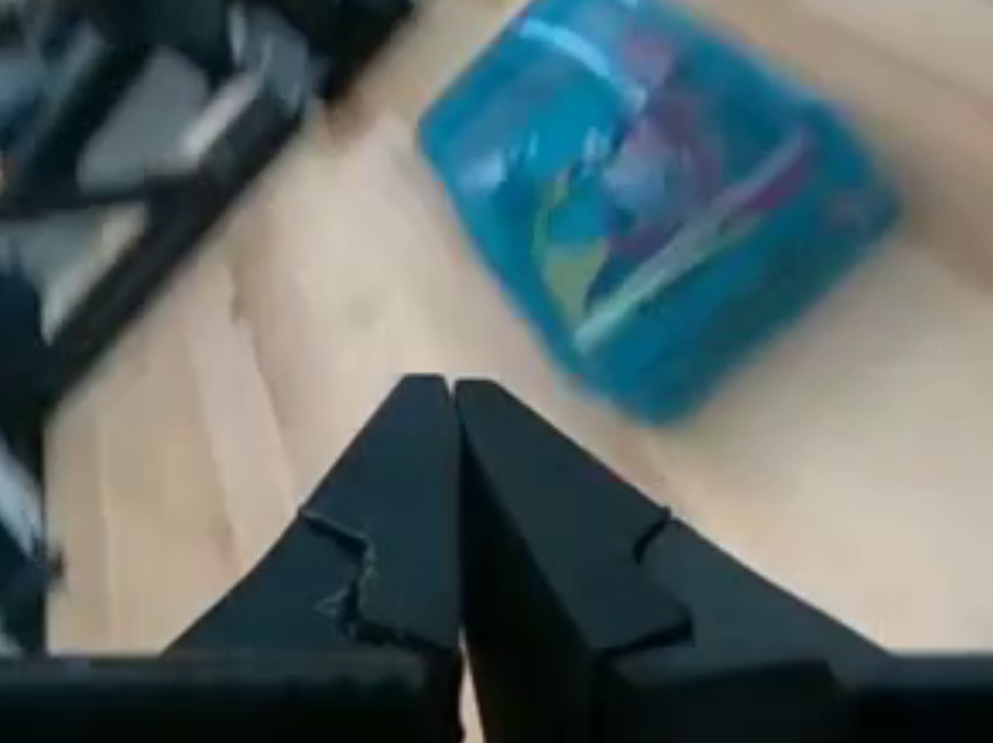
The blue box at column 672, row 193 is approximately 11.9 centimeters in width.
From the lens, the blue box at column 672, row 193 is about 38.1 centimeters away.
